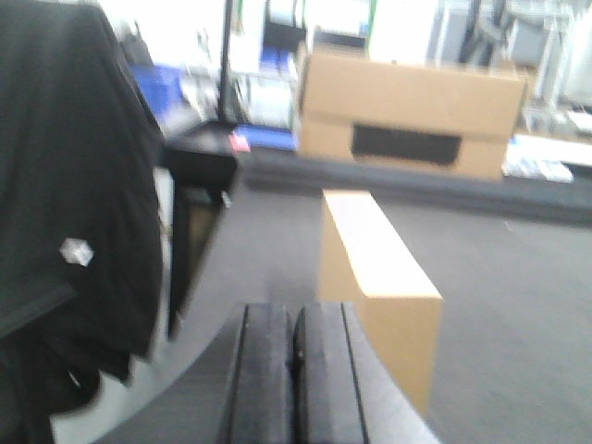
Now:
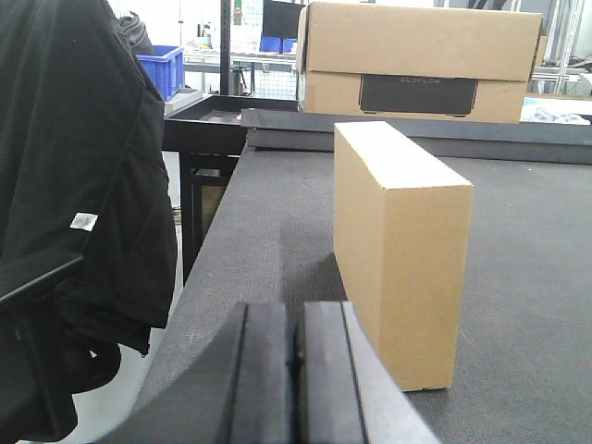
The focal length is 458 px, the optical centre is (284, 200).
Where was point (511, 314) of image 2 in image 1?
[476, 393]
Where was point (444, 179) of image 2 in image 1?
[417, 288]
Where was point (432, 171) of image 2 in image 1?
[408, 275]
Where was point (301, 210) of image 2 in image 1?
[288, 261]
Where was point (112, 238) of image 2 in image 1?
[102, 267]
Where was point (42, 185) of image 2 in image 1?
[37, 212]
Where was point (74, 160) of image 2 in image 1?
[71, 190]
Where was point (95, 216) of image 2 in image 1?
[87, 246]
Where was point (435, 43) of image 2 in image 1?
[426, 98]
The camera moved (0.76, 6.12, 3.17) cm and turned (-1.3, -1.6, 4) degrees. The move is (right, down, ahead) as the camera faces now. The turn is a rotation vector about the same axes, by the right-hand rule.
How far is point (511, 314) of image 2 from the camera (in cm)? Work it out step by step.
Same point in image 1: (476, 393)
Lens distortion: small
Corrected for the turn = (476, 393) rotated by (1.3, 1.6, -4) degrees = (502, 369)
Disparity in y = 369 - 314 = 55 px
Pixels from centre = 369 - 200 = 169 px
Depth = (focal length · move down - pixels from centre · move ahead) / disparity = (458 · 6.12 - 169 · 3.17) / 55 = (2802.96 - 535.73) / 55 = 2267.23 / 55 = 41.2 cm
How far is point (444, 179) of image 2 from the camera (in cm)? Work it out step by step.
Same point in image 1: (417, 288)
Lens distortion: small
Corrected for the turn = (417, 288) rotated by (1.3, 1.6, -4) degrees = (436, 268)
Disparity in y = 268 - 179 = 89 px
Pixels from centre = 268 - 200 = 68 px
Depth = (focal length · move down - pixels from centre · move ahead) / disparity = (458 · 6.12 - 68 · 3.17) / 89 = (2802.96 - 215.56) / 89 = 2587.4 / 89 = 29.1 cm
